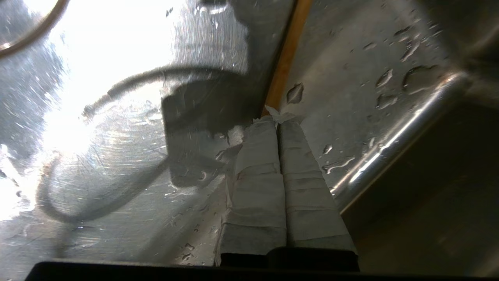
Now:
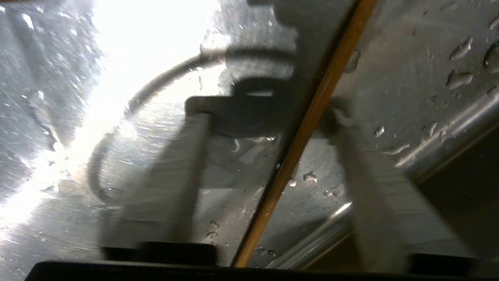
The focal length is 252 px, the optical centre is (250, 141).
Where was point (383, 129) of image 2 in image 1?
[330, 147]
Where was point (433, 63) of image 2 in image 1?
[364, 89]
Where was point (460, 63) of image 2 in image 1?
[386, 88]
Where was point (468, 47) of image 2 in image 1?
[390, 76]
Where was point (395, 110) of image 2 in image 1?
[339, 130]
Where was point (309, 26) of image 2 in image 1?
[257, 68]
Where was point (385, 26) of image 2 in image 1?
[321, 64]
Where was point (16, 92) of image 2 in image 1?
out of view
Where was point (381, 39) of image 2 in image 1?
[318, 74]
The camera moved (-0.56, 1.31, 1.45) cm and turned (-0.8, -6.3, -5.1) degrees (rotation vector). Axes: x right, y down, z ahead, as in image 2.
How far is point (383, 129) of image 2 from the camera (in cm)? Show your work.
In image 1: (330, 147)
Lens distortion: small
With the camera's turn undone = (330, 147) rotated by (0.8, 6.3, 5.1) degrees = (361, 152)
Shift in y = 152 − 129 = 23 px
Pixels from centre = 152 − 141 = 11 px
Depth = (focal length × move down − pixels from centre × move ahead) ÷ shift = (252 × 1.31 − 11 × 1.45) ÷ 23 = (330.12 − 15.95) ÷ 23 = 314.17 ÷ 23 = 13.7 cm
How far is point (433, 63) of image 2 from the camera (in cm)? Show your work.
In image 1: (364, 89)
Lens distortion: small
With the camera's turn undone = (364, 89) rotated by (0.8, 6.3, 5.1) degrees = (404, 94)
Shift in y = 94 − 63 = 31 px
Pixels from centre = 94 − 141 = -47 px
Depth = (focal length × move down − pixels from centre × move ahead) ÷ shift = (252 × 1.31 − (-47) × 1.45) ÷ 31 = (330.12 − (-68.15)) ÷ 31 = 398.27 ÷ 31 = 12.8 cm
